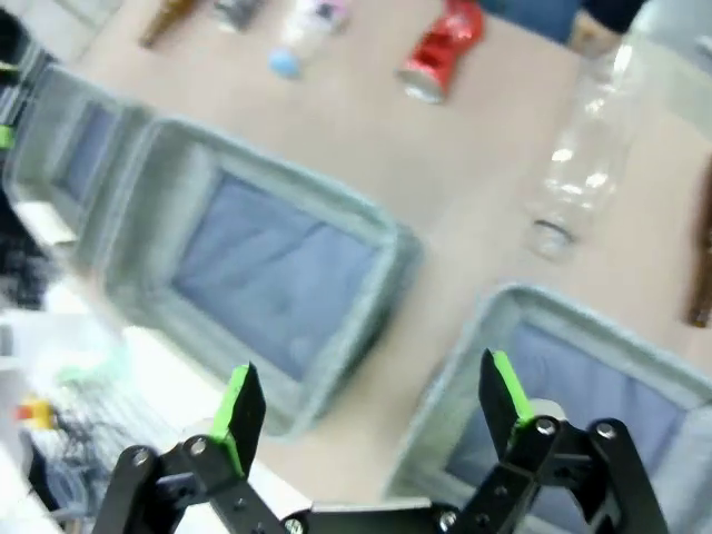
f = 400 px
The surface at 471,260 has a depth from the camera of 38.5 centimeters.
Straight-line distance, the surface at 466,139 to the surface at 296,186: 18.4 centimeters.
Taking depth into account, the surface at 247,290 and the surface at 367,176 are 17.9 centimeters apart.
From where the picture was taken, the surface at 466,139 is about 40.2 centimeters away.
